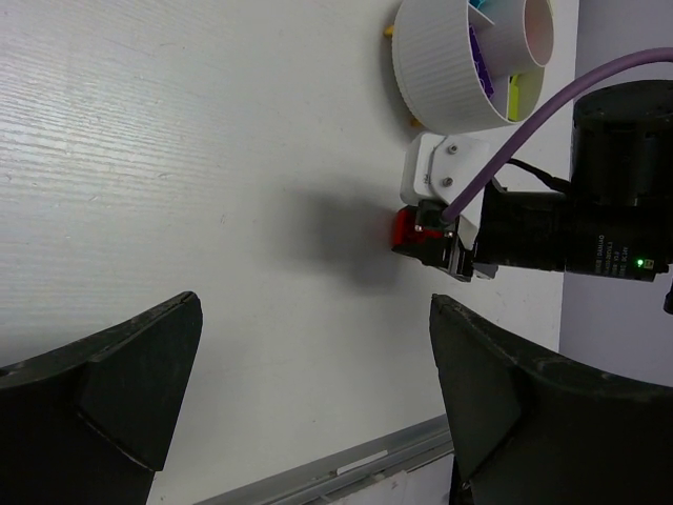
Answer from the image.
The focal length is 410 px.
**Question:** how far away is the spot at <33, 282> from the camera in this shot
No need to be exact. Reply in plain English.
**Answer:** From where the picture was taken, the spot at <33, 282> is about 9 in away.

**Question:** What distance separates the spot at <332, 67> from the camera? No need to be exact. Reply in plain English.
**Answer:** The camera depth at the spot at <332, 67> is 14 in.

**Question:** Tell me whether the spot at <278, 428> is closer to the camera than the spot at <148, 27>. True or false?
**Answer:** false

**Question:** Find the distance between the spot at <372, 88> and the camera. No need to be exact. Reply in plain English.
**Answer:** In this image, the depth of the spot at <372, 88> is roughly 15 in.

